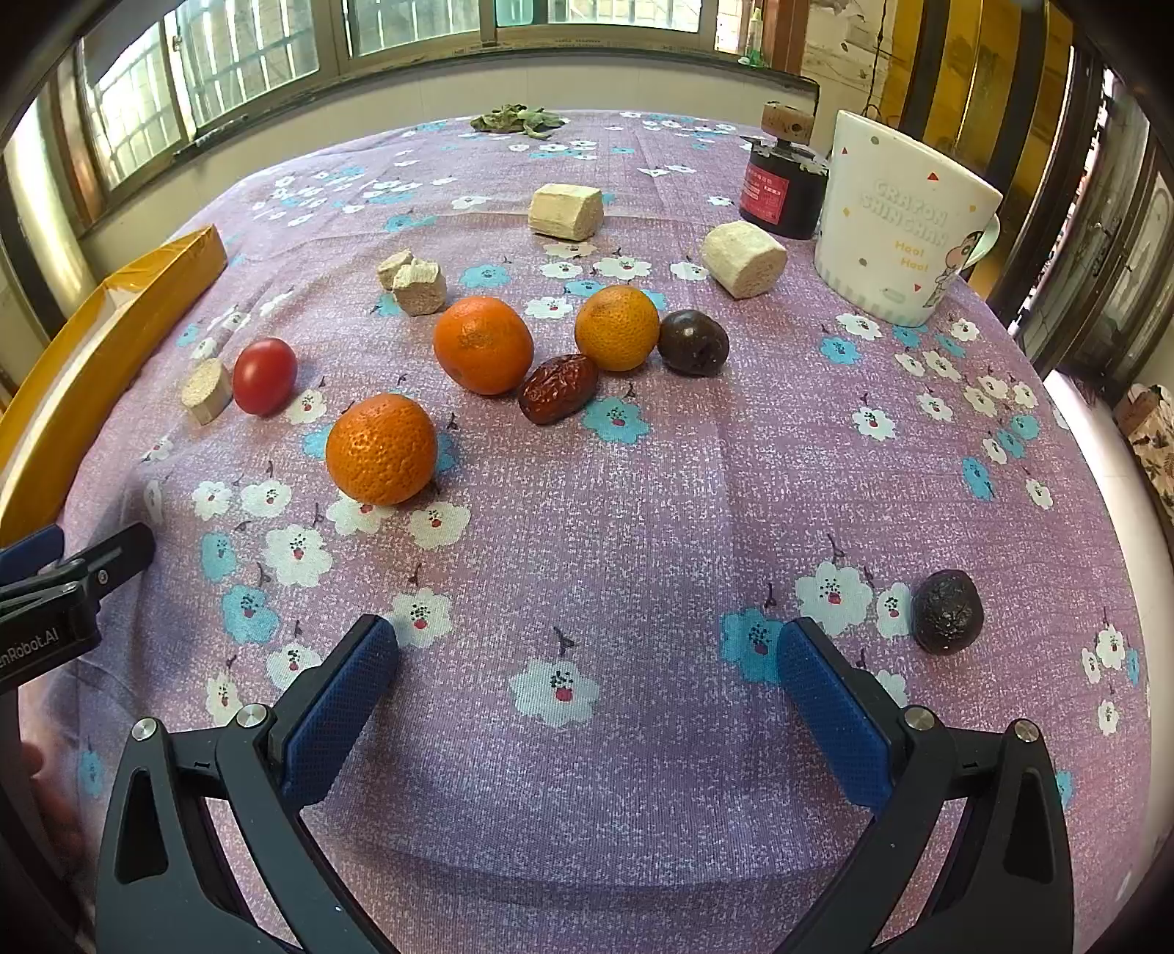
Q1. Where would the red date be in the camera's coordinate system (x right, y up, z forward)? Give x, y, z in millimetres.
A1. (-8, 34, 143)

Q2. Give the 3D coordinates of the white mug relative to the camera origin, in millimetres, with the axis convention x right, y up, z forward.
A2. (155, 129, 145)

